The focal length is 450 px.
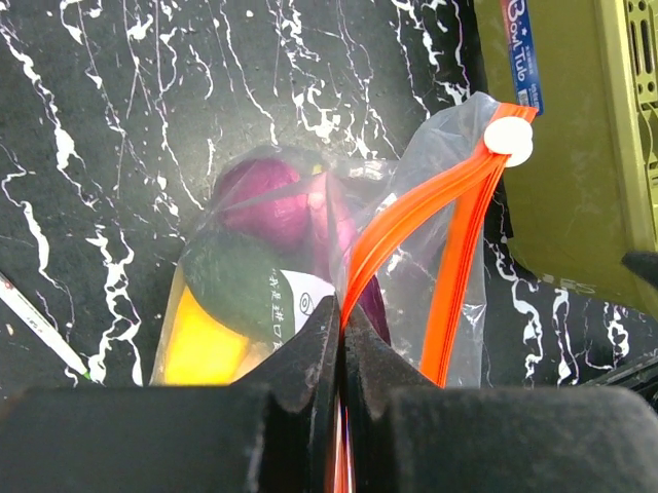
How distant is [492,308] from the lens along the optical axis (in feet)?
1.360

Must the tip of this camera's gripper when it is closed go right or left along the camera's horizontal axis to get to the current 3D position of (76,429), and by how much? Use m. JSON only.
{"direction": "left", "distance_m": 0.023}

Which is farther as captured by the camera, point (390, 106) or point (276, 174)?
point (390, 106)

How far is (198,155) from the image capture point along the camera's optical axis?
0.341 m

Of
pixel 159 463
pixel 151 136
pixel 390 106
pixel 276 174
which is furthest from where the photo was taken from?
pixel 390 106

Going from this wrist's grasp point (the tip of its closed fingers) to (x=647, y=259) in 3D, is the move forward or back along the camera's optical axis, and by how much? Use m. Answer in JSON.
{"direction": "forward", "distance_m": 0.085}

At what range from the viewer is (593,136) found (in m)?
0.270

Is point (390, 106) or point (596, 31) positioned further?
point (390, 106)

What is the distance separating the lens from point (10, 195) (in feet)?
1.026

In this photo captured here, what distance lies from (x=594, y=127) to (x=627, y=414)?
0.289 m

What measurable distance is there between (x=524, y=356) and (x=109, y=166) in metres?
0.401

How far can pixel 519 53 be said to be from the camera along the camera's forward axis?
31.4 centimetres

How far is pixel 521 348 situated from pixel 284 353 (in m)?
0.394

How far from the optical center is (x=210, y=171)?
344 mm

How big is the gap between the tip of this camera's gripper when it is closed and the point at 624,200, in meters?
0.211

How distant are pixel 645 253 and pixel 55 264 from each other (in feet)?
1.250

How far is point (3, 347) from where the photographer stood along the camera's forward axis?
1.040 ft

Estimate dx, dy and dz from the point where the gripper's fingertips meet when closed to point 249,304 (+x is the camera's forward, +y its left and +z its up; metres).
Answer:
(0.114, 0.051, -0.014)

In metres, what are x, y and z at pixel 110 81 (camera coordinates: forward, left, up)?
(0.323, 0.156, 0.118)

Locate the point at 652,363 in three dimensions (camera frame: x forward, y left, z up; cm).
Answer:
(47.0, -35.8, -12.9)

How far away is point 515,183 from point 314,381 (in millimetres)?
333

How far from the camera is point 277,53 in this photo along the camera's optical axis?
35.1cm

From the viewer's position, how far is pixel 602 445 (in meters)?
0.030

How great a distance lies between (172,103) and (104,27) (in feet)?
0.220

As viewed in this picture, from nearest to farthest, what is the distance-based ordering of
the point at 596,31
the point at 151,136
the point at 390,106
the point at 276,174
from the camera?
the point at 596,31 < the point at 276,174 < the point at 151,136 < the point at 390,106

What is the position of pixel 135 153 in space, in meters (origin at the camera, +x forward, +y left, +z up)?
(0.330, 0.141, 0.068)
